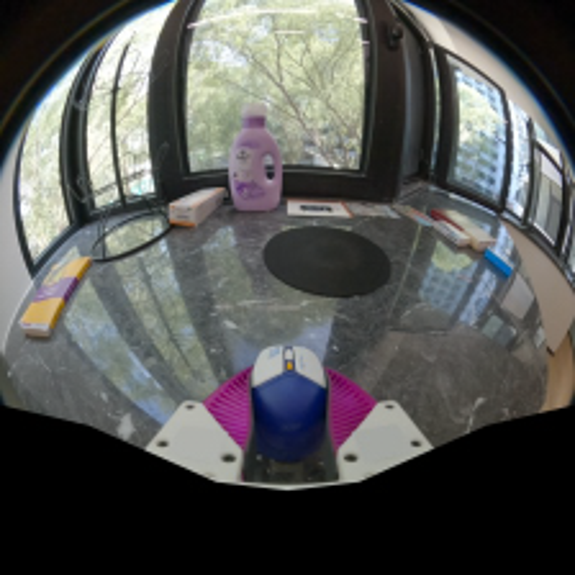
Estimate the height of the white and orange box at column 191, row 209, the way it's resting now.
It's 5.5 centimetres tall.
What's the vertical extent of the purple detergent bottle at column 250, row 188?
Its top is 25.4 centimetres up.
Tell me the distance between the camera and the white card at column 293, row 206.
Close to 55.4 centimetres.
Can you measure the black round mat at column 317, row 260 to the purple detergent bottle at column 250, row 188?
Around 26.6 centimetres.
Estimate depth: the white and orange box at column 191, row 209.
The white and orange box at column 191, row 209 sits about 44.1 centimetres away.
